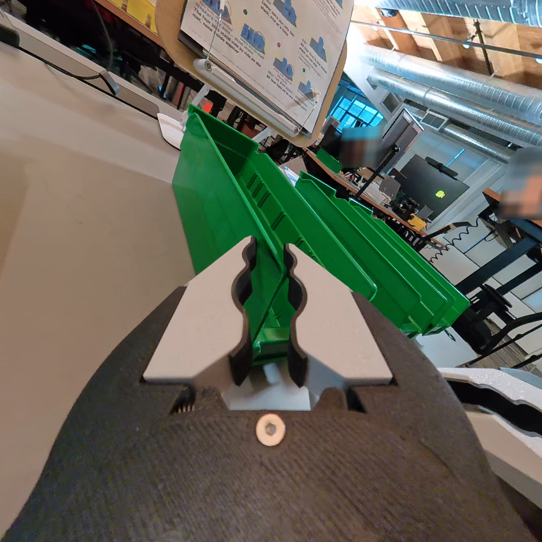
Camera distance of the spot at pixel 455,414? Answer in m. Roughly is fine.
0.06 meters
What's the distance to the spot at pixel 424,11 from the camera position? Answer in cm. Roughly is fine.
286 centimeters
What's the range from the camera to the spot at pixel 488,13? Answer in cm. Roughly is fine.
228 centimeters
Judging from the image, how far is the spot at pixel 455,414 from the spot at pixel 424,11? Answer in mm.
4664 millimeters
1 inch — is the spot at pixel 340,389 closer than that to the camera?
no
